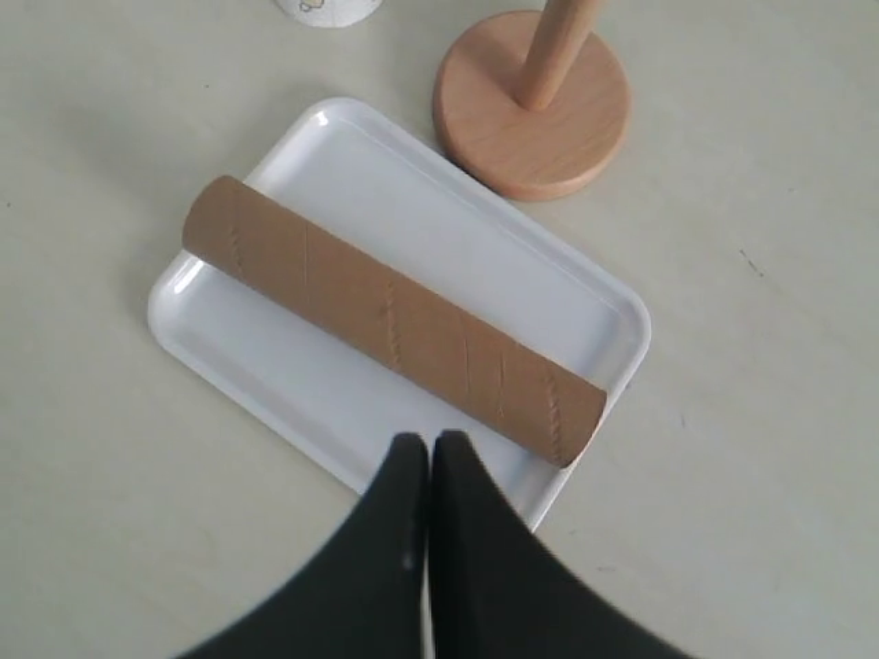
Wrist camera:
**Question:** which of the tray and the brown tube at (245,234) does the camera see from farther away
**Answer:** The tray

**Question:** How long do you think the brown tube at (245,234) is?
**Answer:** Approximately 0.246 metres

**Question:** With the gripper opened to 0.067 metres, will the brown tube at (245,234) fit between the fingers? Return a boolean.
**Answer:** True

